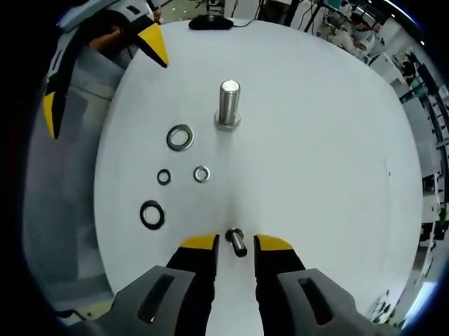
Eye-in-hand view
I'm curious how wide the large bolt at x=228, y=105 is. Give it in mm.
about 20 mm

